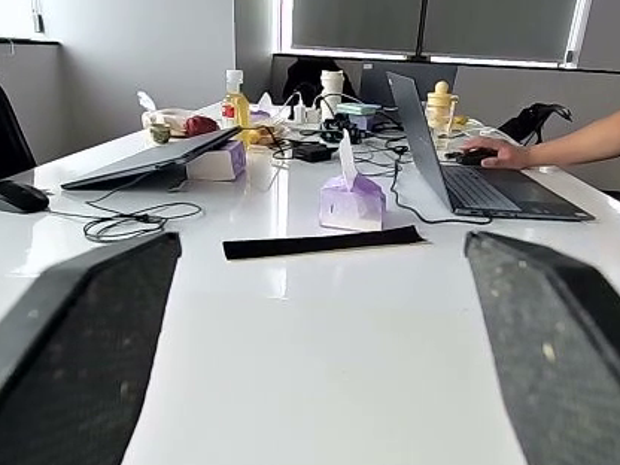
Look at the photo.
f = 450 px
Operator: How far apart are the surface at [324, 115] and the surface at [172, 216] in real space, point to point?
Robot: Best guess: 0.87 m.
Operator: How far apart are the surface at [106, 251] and the surface at [274, 158] in real space, point to point?
Robot: Best guess: 0.99 m.
Operator: How far apart are the surface at [418, 237] and the surface at [543, 416] in real space, point to point?
Robot: Best guess: 0.59 m.
